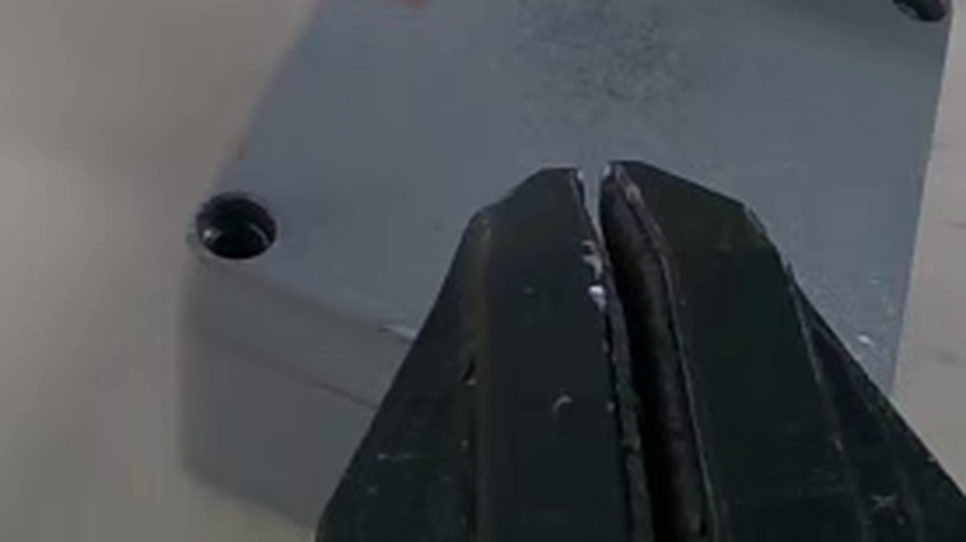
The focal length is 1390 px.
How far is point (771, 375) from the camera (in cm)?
6.8
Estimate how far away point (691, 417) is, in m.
0.066
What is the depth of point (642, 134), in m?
0.157
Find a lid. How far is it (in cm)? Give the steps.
Location: (603, 36)
Edge pixels: (310, 20), (912, 258)
Span in the image = √((912 - 310)² + (258 - 20)²) = 647 px
Physical span ≈ 7.2 cm
Distance = focal length · physical span / span in the image = 1390 · 7.2 / 647 = 15.5 cm
